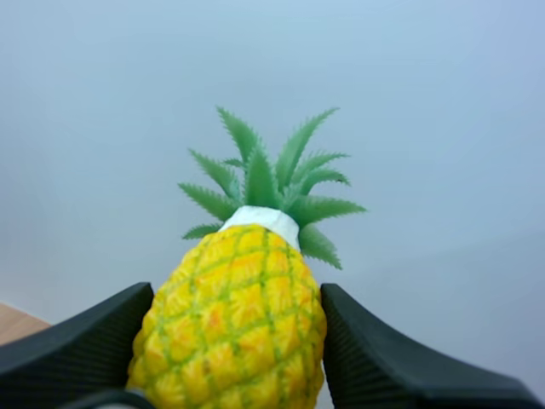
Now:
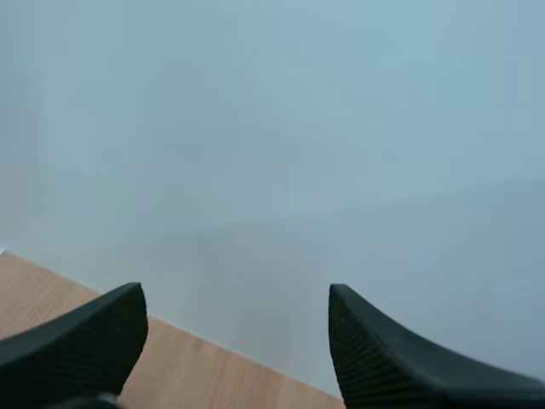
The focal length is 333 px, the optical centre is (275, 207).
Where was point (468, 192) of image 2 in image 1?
[524, 247]
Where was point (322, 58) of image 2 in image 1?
[351, 132]
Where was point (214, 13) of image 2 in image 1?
[251, 104]
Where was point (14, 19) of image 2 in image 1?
[99, 125]
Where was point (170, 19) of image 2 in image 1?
[215, 112]
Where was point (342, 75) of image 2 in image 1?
[373, 145]
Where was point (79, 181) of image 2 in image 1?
[147, 249]
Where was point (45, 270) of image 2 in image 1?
hidden
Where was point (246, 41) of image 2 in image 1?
[281, 124]
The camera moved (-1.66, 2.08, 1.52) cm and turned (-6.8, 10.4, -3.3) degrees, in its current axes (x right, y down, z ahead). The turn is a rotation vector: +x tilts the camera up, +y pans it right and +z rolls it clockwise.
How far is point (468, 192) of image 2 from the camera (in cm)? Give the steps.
In image 1: (524, 247)
Lens distortion: small
Without the rotation = (524, 247) rotated by (6.8, -10.4, 3.3) degrees = (437, 216)
Shift in x = 437 − 468 = -31 px
Pixels from centre = 437 − 275 = 162 px
Depth = (focal length × move right − pixels from centre × move ahead) ÷ shift = (333 × (-1.66) − 162 × 1.52) ÷ (-31) = (-552.78 − 246.24) ÷ (-31) = -799.02 ÷ (-31) = 25.8 cm
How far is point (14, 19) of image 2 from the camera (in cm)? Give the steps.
In image 1: (99, 125)
Lens distortion: small
Without the rotation = (99, 125) rotated by (6.8, -10.4, 3.3) degrees = (10, 54)
Shift in y = 54 − 19 = 35 px
Pixels from centre = 54 − 207 = -153 px
Depth = (focal length × move down − pixels from centre × move ahead) ÷ shift = (333 × 2.08 − (-153) × 1.52) ÷ 35 = (692.64 − (-232.56)) ÷ 35 = 925.2 ÷ 35 = 26.4 cm
